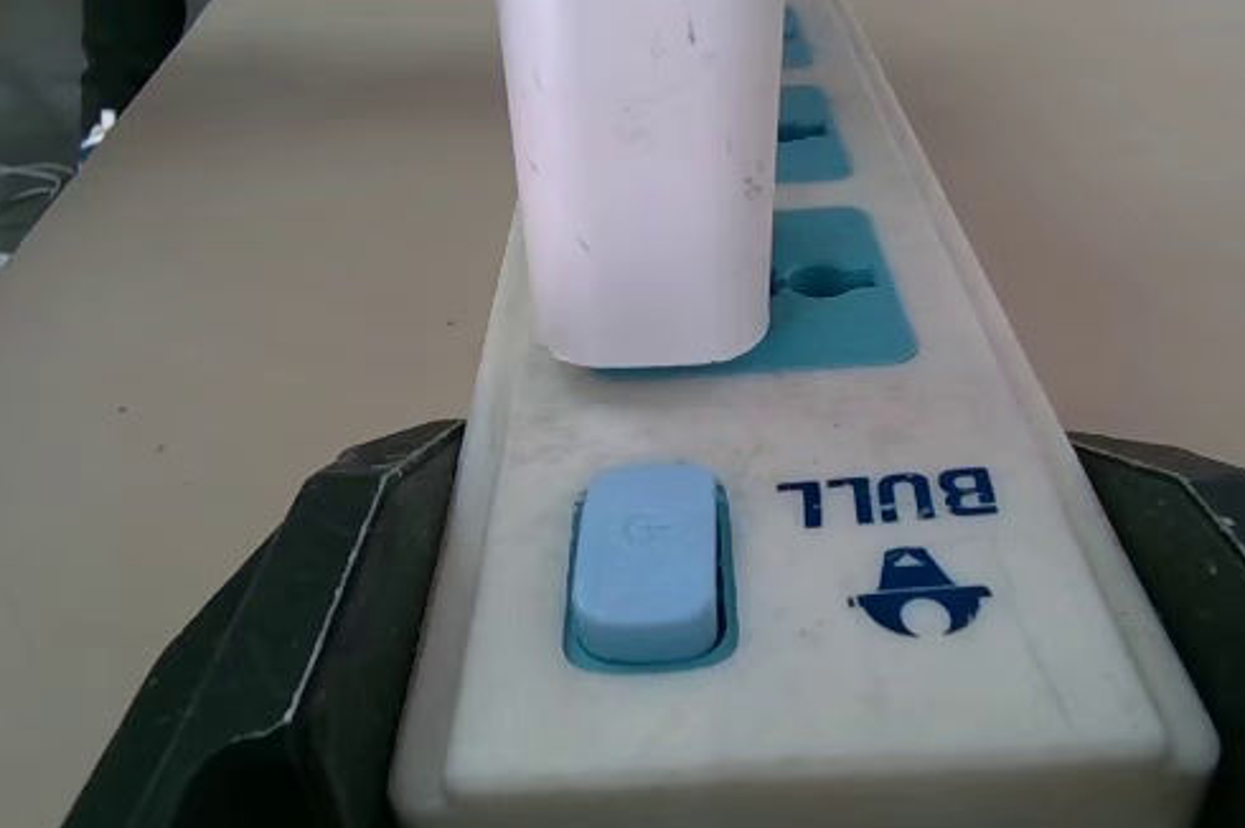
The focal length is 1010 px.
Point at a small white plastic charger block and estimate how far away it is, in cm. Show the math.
Position in the image: (636, 59)
Opposite edges: (504, 60), (781, 60)
Apparent size = 781 - 504 = 277 px
Real size ~ 2.1 cm
Distance = focal length * real size / apparent size = 1010 * 2.1 / 277 = 7.7 cm
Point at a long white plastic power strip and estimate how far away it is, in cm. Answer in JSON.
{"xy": [870, 516], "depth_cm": 7.9}
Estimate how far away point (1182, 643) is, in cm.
7.1
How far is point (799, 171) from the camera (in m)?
0.129
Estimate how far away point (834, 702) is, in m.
0.067
